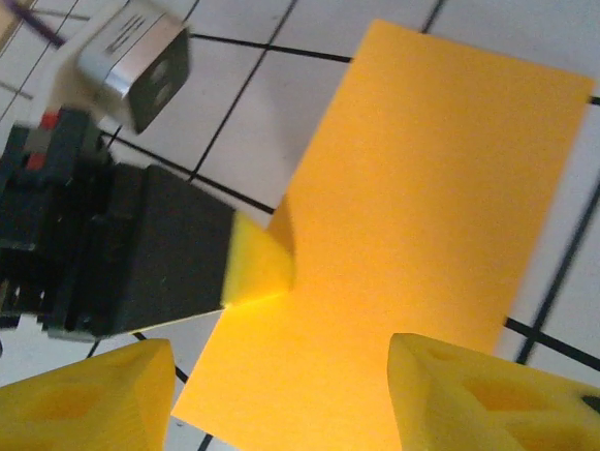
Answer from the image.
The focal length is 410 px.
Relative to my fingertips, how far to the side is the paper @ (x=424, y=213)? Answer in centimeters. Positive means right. 6.9
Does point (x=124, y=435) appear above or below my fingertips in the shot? below
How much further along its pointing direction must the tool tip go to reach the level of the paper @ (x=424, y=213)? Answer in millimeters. 98
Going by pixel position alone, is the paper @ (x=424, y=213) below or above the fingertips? above
